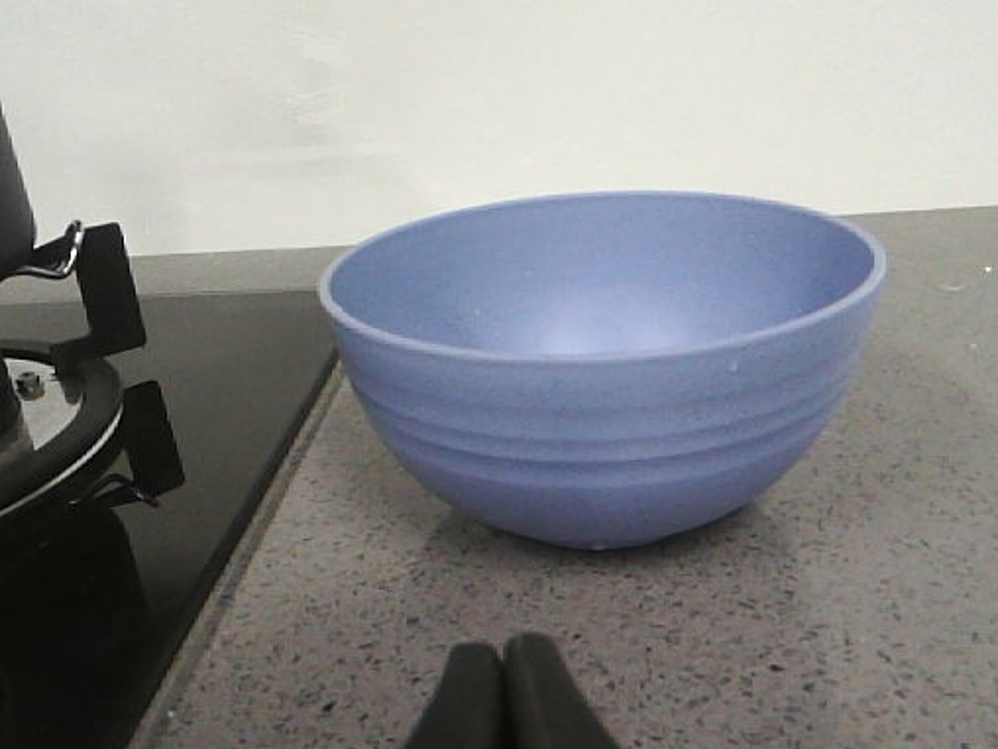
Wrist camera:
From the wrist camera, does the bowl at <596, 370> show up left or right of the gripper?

right

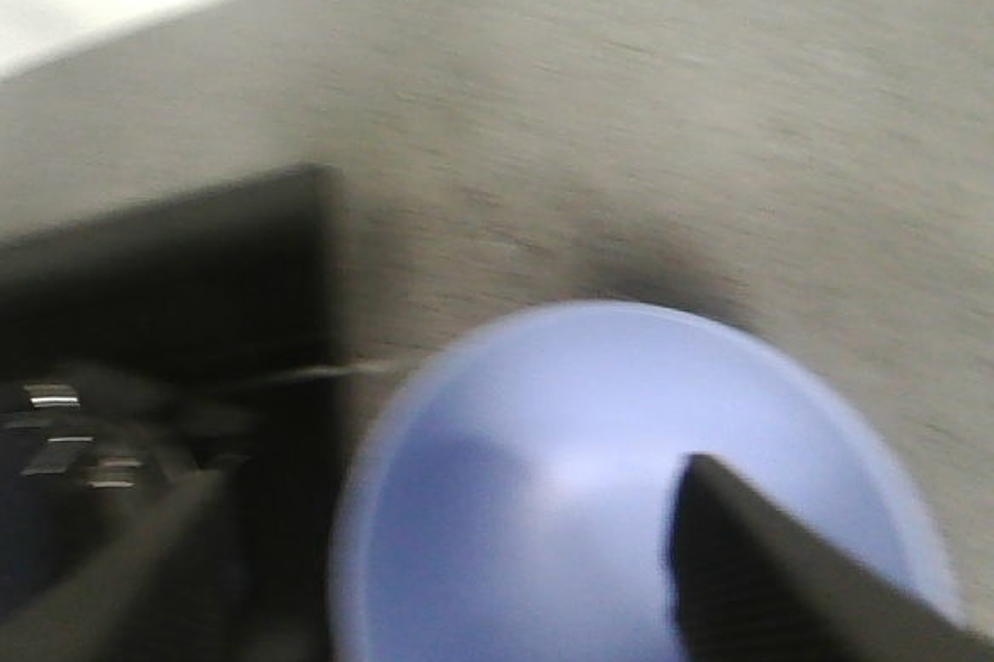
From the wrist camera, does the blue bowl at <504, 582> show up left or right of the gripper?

right

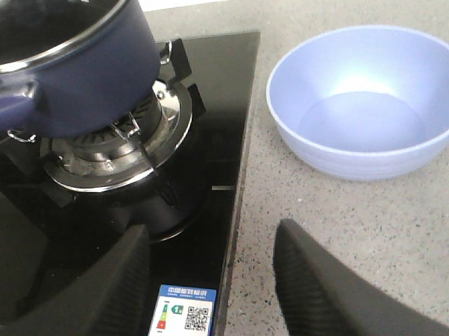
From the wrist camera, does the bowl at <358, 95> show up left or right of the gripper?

right

